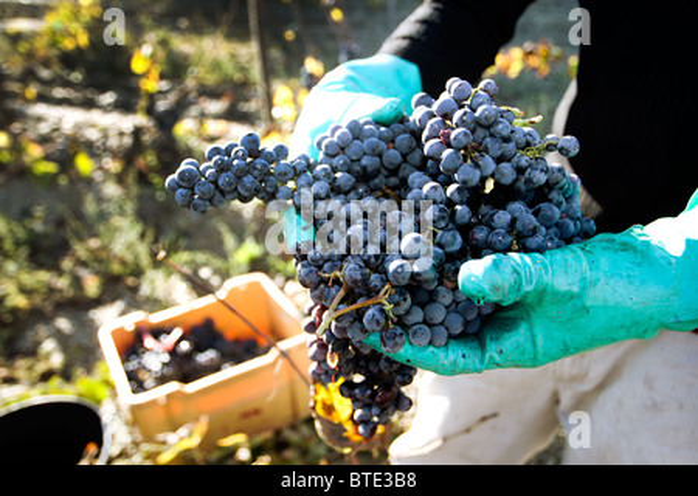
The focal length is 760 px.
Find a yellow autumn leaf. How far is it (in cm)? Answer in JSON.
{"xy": [332, 403], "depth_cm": 84.3}
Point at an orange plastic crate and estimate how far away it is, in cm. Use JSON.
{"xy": [233, 385], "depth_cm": 108.3}
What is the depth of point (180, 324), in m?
1.185
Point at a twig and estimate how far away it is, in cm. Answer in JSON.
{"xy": [230, 307], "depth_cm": 82.4}
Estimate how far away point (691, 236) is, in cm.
67.4
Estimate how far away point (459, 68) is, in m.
0.913
